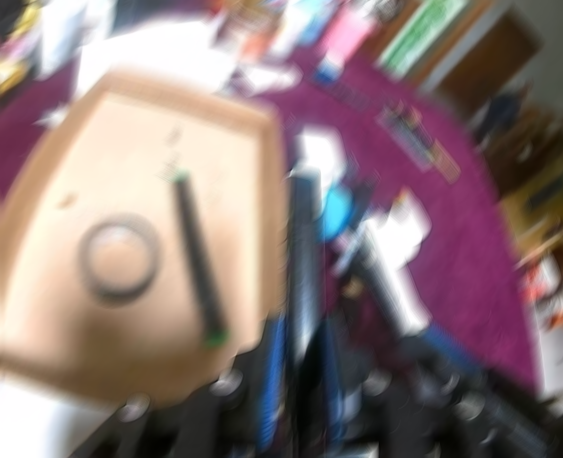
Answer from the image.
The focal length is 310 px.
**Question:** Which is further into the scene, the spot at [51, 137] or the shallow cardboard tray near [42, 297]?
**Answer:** the spot at [51, 137]

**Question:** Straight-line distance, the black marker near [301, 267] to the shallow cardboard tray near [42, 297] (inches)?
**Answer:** It's about 7.0 in.

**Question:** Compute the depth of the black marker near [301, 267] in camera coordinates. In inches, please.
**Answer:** Looks like 4.8 in.

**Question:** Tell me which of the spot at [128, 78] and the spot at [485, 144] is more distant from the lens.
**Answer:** The more distant is the spot at [485, 144].

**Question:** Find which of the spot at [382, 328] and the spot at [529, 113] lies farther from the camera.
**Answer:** Looks like the spot at [529, 113].

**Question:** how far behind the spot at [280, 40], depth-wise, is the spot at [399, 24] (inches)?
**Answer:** My estimate is 24.8 in.

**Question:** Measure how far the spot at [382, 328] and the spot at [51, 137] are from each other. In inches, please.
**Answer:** roughly 13.6 in

